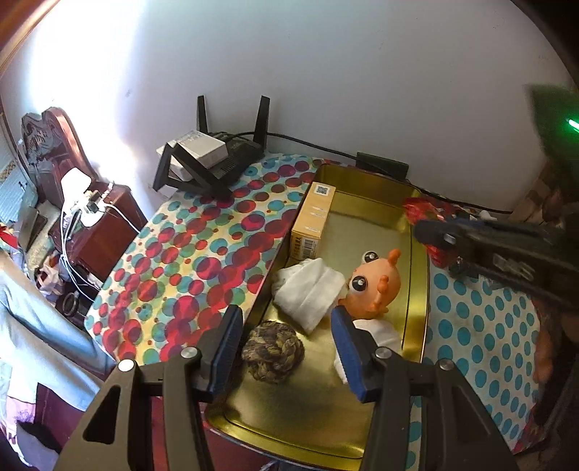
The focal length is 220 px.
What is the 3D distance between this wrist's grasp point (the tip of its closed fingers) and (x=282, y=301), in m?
0.068

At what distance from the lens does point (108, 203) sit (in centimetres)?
67.0

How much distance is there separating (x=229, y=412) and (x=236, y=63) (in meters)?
0.505

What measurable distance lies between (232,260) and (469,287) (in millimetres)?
329

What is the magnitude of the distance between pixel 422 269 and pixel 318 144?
29.7 centimetres

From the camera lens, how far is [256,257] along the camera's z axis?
274 millimetres

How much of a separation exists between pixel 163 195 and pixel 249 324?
2.305 feet

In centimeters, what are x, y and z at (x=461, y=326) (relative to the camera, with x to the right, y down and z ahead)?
(21.9, 9.6, 20.1)

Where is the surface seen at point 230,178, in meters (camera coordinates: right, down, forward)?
(-0.090, -0.116, 0.344)

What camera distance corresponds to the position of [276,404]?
0.172 metres

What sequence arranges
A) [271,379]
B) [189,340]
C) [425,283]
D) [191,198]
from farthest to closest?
[191,198] → [189,340] → [425,283] → [271,379]

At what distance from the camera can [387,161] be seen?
13.86 inches

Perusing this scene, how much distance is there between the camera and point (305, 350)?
0.204 m

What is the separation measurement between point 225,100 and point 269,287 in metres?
0.379

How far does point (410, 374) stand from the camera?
0.210 feet

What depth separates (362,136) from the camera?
0.340 metres

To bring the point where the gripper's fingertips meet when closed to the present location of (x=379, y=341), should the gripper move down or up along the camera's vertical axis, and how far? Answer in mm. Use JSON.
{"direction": "down", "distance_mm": 42}

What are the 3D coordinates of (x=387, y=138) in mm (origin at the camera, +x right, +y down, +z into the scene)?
(176, -193, 324)

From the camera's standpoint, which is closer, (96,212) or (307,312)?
(307,312)

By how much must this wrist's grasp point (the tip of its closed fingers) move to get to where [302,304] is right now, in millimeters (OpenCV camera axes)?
(15, 13, 61)

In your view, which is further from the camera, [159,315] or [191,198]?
[191,198]

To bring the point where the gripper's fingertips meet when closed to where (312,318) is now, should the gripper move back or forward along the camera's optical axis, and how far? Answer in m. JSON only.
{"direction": "forward", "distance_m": 0.059}

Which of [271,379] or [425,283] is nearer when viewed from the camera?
[271,379]

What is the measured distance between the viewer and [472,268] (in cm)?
22.1

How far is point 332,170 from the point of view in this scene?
0.983 feet

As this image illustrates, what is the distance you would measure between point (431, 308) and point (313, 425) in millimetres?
187

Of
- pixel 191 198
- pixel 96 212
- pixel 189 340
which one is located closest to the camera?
pixel 189 340
